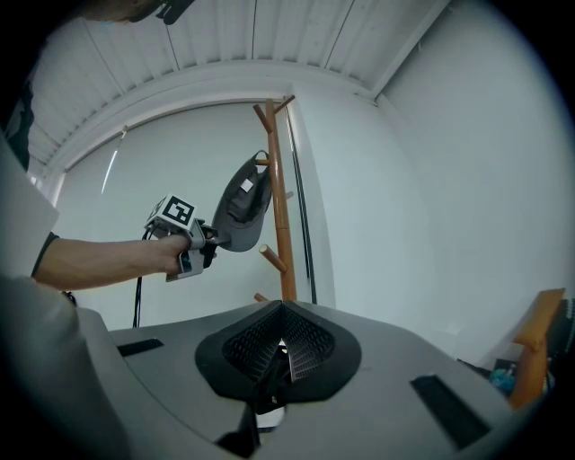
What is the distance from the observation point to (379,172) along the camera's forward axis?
75.6 centimetres

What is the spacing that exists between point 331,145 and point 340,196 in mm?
327

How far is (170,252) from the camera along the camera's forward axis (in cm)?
20.4

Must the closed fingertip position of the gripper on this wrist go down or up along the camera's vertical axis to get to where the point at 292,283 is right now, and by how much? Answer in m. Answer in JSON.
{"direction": "down", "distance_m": 0.059}

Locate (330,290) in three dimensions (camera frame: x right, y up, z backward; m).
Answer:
(0.203, -0.285, -0.611)

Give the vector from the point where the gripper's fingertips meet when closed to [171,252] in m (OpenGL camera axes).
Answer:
(-0.210, 0.016, -0.098)

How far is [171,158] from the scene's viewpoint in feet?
2.394

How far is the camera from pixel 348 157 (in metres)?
0.712

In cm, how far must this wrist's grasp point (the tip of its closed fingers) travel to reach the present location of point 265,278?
69.8

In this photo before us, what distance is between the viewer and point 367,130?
819 mm

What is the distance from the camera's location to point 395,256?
677mm

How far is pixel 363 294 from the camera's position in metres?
0.595

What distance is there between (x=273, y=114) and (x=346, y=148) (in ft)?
1.888

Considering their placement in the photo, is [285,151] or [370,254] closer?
[370,254]

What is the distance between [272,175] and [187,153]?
0.914m

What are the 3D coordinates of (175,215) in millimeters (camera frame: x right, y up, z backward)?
(-212, 32, -212)

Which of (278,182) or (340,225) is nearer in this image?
(278,182)

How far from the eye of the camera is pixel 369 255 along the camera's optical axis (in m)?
0.636

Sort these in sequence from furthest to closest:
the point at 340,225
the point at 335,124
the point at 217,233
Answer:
the point at 335,124
the point at 340,225
the point at 217,233

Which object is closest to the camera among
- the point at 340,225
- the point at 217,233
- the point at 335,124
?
the point at 217,233

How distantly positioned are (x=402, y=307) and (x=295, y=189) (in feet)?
3.437

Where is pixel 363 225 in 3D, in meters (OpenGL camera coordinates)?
(0.393, 0.036, -0.656)

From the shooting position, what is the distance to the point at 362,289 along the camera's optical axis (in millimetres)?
598

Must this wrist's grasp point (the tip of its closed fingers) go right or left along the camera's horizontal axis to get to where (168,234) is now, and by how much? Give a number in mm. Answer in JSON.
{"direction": "left", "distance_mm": 225}

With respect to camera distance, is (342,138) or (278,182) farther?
(342,138)

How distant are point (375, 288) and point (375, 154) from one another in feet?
2.854

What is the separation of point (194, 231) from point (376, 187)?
92.0 centimetres
